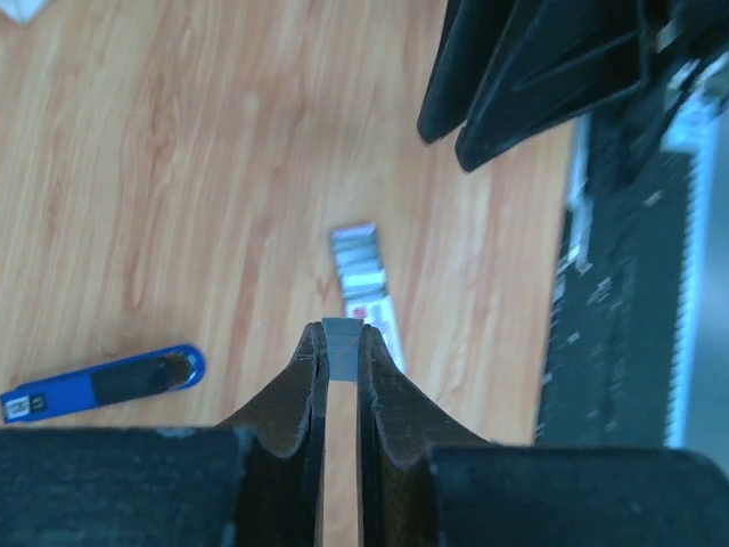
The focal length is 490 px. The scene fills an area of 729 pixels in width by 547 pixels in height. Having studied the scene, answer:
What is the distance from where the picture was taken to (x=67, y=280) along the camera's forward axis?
15.94 inches

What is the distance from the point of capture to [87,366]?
40.1 cm

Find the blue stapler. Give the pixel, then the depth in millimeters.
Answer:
(101, 384), 351 millimeters

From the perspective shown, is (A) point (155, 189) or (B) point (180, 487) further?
(A) point (155, 189)

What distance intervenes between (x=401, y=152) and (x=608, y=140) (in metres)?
0.192

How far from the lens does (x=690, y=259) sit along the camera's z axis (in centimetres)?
45.7

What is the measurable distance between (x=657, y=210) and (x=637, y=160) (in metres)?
0.050

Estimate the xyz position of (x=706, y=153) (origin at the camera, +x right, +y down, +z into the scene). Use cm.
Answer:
(32.0, -11.2, 46.8)

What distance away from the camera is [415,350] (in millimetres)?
429

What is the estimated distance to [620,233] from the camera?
1.488 ft

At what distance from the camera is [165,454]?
0.106 ft

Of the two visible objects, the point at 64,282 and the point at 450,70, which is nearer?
the point at 450,70

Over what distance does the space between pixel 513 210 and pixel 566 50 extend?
0.257m

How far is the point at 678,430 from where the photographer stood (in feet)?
1.448

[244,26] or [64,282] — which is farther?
[244,26]

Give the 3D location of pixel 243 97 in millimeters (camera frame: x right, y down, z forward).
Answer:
(-108, -156, 434)

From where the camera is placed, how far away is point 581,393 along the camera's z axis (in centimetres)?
43.7

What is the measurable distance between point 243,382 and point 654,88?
17.82 inches
